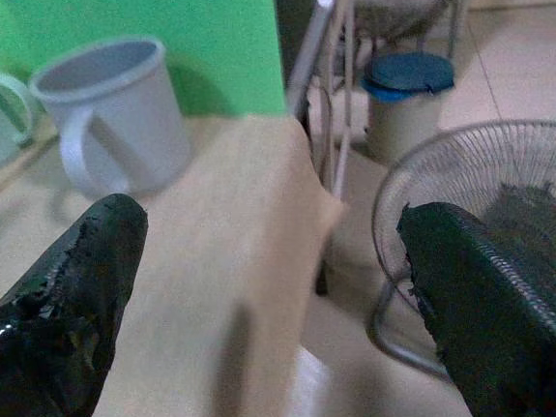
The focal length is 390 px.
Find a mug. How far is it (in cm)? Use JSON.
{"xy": [106, 96], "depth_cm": 20.6}
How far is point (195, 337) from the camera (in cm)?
17.2
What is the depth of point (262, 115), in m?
0.30
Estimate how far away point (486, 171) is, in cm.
59.2
